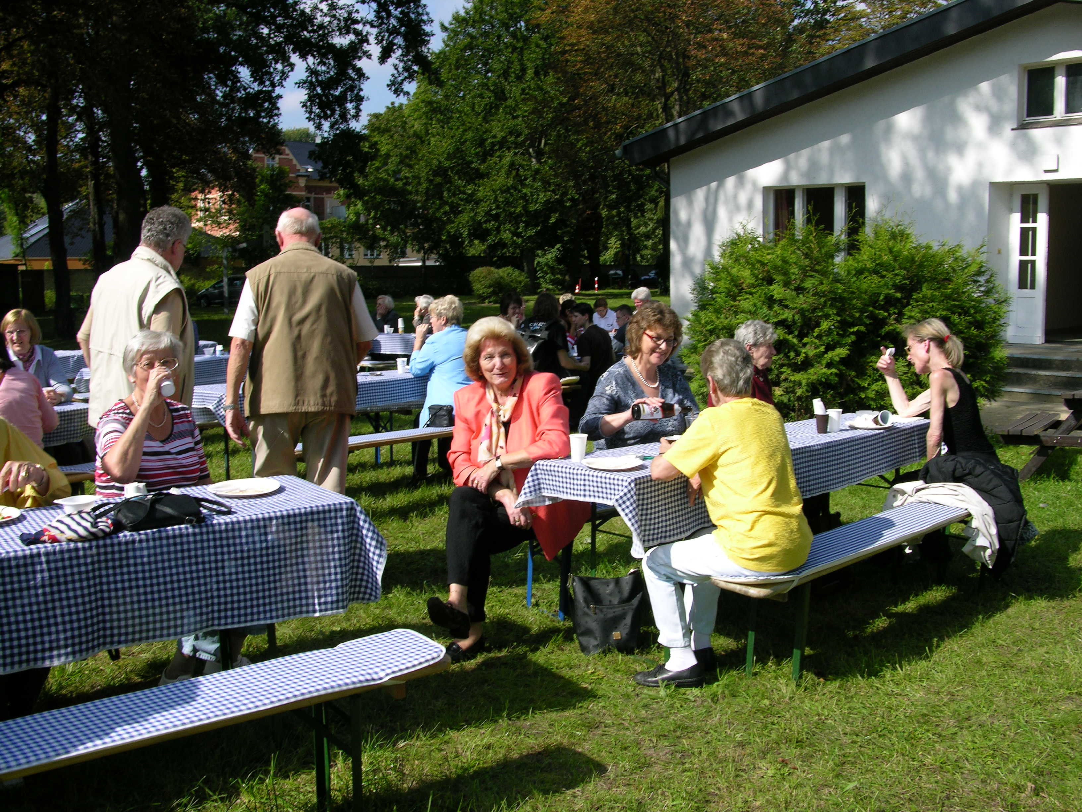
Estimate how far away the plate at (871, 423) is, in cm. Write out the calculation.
Endpoints: (846, 423), (890, 423)
Physical span: about 20.8 cm
Apparent span = 890 - 846 = 44 px
Focal length: about 1090 px
Depth = focal length * physical span / apparent span = 1090 * 20.8 / 44 = 515.3 cm
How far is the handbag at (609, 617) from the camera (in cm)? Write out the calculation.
Endpoints: (632, 569), (632, 651)
Physical span: about 32.0 cm
Apparent span = 651 - 569 = 82 px
Depth = focal length * physical span / apparent span = 1090 * 32.0 / 82 = 425.4 cm
